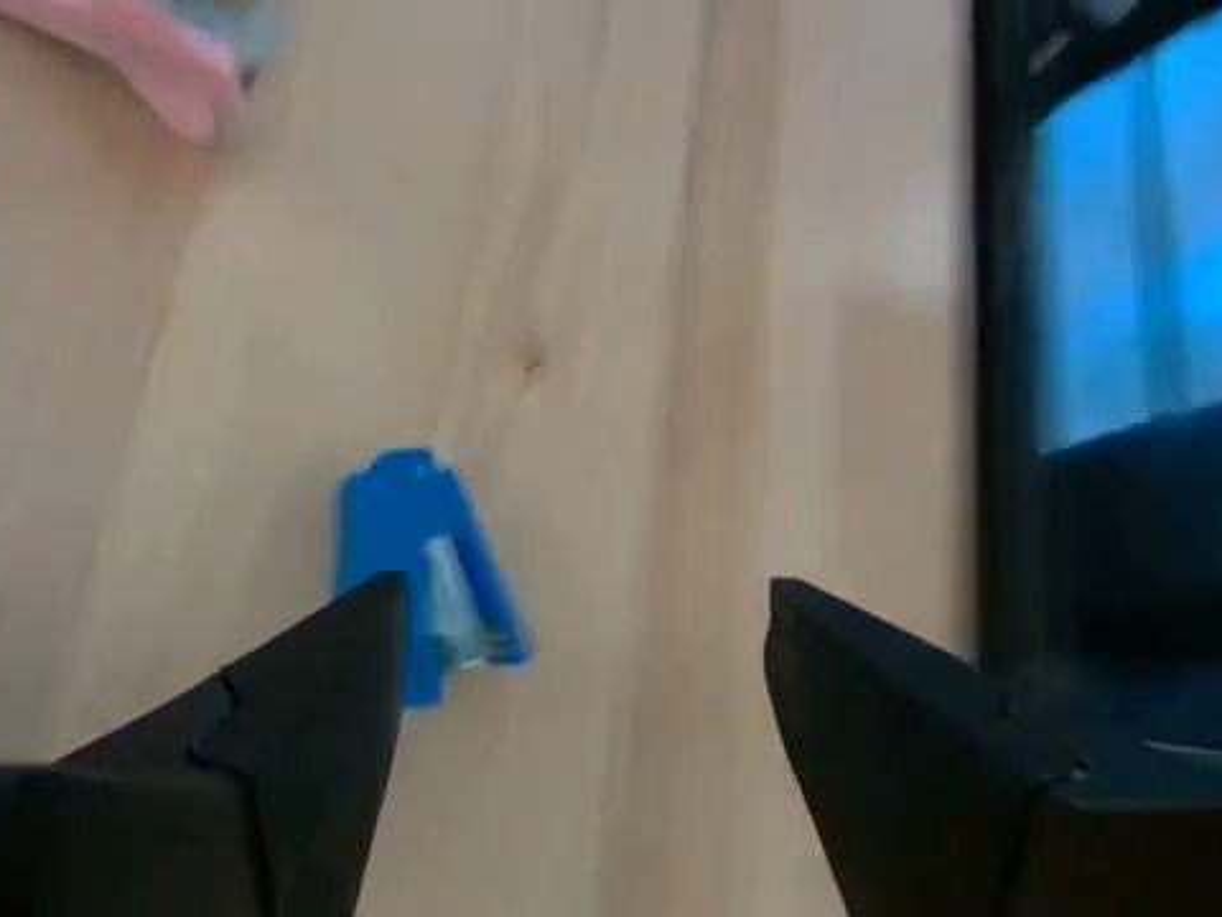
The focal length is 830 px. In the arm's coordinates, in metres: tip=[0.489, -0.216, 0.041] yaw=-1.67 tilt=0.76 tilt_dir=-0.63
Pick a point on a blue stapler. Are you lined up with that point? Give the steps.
Blue stapler: pixel (406, 513)
Where the gripper would land if it went straight down: (518, 624)
Error right in the image ≈ -0.018 m
Error up in the image ≈ 0.015 m
Image right, in the arm's axes = (cos(yaw), sin(yaw)) = (cos(-1.67), sin(-1.67)) = (-0.099, -0.995)
Image up, in the arm's axes = (-sin(yaw), cos(yaw)) = (0.995, -0.099)
Move = error right * image right + error up * image up = -0.018 * (-0.099, -0.995) + 0.015 * (0.995, -0.099) = (0.017, 0.016) m
Target = tip + move = (0.489, -0.216) + (0.017, 0.016) = (0.506, -0.200) m
Distance to move = sqrt(0.017^2 + 0.016^2) = 0.023 m
Lined up (within 0.02 m)? 0.023 >= 0.02, so no
